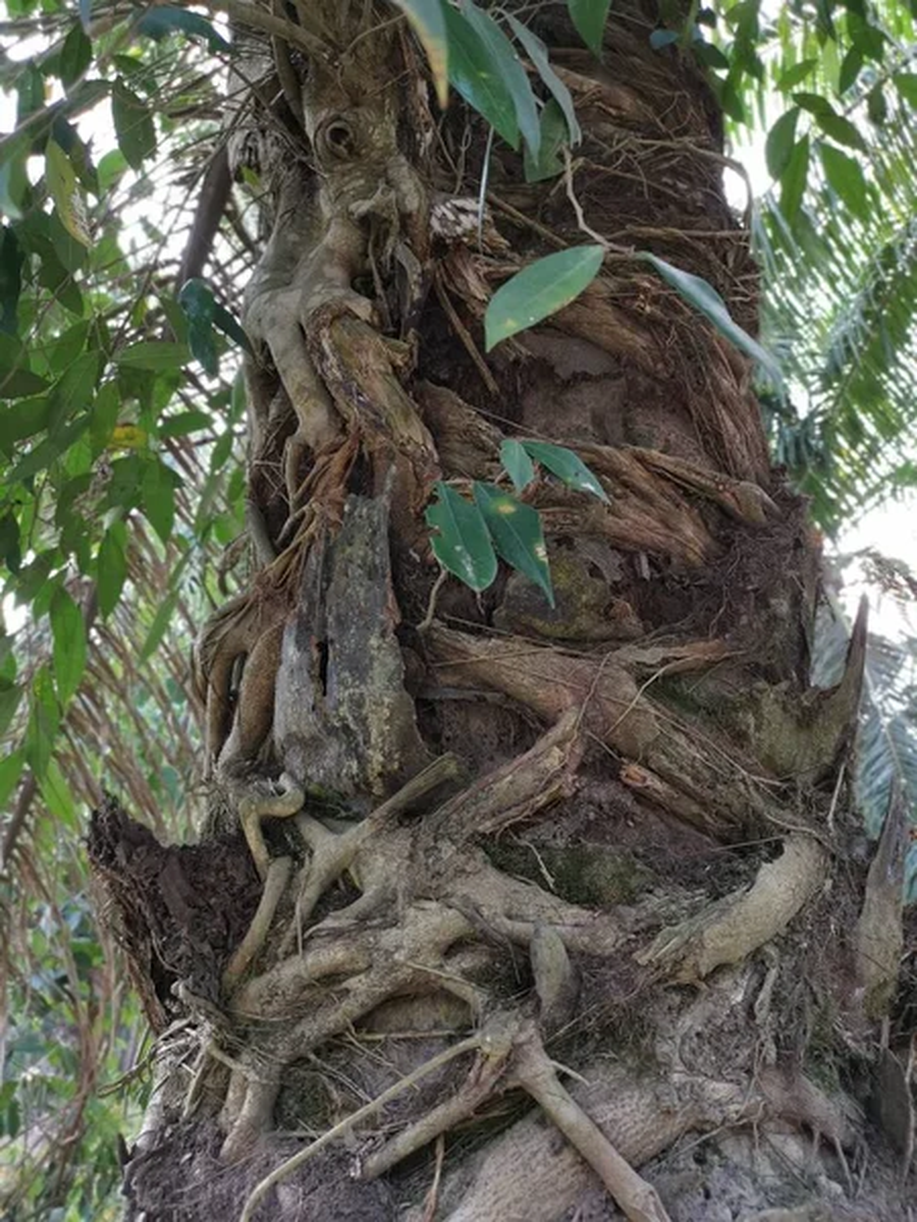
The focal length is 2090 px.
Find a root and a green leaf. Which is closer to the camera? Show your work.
Root: pixel (742, 915), depth ≈ 166.8 cm
Green leaf: pixel (714, 310), depth ≈ 139.2 cm
Comparison: 139.2 < 166.8
Closer: green leaf
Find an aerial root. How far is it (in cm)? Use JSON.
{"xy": [355, 840], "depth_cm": 171.5}
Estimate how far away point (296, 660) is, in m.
1.817
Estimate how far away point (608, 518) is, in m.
1.889
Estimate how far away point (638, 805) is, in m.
1.783
